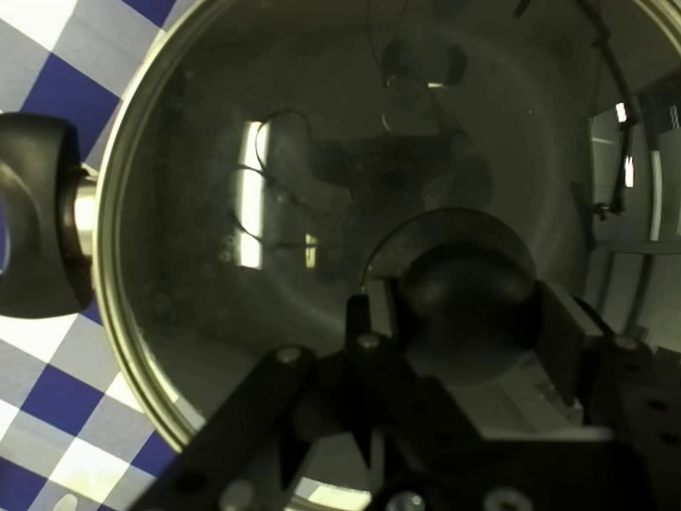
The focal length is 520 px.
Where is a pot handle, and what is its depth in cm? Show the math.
Location: (42, 213)
Edge pixels: (4, 113), (4, 316)
Size in pixels = 316 - 113 = 203 px
Actual size ≈ 7.9 cm
Depth = focal length * actual size / size in pixels = 520 * 7.9 / 203 = 20.2 cm
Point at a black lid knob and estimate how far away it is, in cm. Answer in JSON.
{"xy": [464, 306], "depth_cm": 14.9}
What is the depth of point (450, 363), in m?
0.153
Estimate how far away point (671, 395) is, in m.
0.099
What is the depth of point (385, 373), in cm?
11.2
